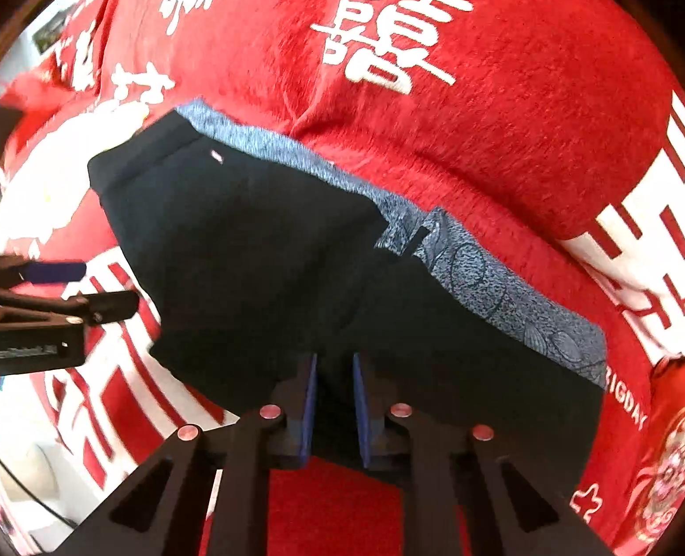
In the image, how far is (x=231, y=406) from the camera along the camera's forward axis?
140mm

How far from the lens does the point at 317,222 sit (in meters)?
0.20

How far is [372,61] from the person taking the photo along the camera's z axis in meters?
0.18

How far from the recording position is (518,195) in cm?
20.6

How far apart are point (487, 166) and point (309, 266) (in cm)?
18.2

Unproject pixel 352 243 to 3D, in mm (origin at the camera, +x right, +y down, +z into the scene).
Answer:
(7, -24, 188)

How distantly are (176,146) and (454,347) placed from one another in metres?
0.34

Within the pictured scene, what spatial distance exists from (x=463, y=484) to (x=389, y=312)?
0.10 m

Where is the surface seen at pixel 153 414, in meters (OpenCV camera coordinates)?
(-0.131, 0.094, 0.137)

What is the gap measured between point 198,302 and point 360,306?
111 millimetres

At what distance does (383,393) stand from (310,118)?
29.3 centimetres

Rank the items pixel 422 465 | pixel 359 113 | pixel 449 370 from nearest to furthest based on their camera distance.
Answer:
pixel 422 465 < pixel 449 370 < pixel 359 113

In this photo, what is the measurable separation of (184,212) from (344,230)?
0.15 meters

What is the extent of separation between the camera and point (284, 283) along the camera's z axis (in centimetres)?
17.4

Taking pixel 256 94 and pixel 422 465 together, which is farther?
pixel 256 94

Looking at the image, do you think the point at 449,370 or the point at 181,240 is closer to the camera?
the point at 449,370

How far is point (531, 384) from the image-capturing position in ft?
0.42

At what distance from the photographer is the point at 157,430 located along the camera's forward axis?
13.1cm

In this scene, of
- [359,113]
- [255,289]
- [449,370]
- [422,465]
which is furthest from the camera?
[359,113]

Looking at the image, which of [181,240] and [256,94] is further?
[256,94]

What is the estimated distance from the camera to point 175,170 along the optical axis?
0.23 m

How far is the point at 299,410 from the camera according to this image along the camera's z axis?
0.258ft

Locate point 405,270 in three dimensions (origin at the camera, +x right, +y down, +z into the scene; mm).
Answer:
(38, -5, 164)
